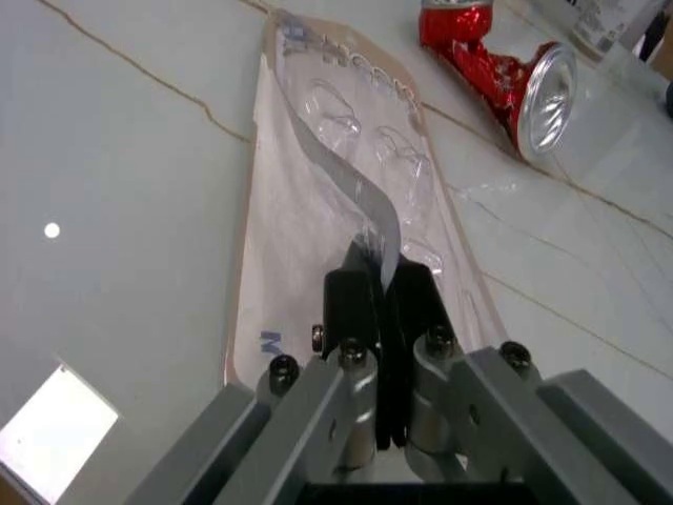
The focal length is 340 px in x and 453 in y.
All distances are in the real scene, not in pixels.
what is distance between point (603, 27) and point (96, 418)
around 58.8 centimeters
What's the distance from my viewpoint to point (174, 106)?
around 15.1 centimeters
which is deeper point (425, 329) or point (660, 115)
point (660, 115)
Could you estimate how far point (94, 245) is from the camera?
around 11.0 centimeters
